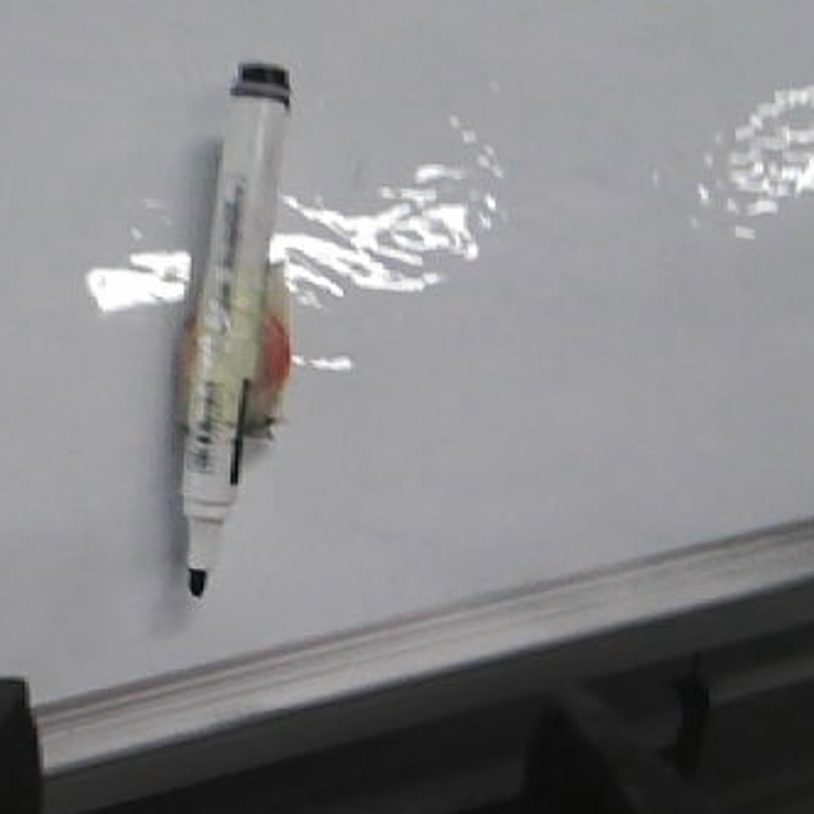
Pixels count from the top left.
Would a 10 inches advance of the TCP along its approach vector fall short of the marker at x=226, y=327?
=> No
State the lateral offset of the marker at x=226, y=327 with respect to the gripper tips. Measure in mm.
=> Probably 12 millimeters left.
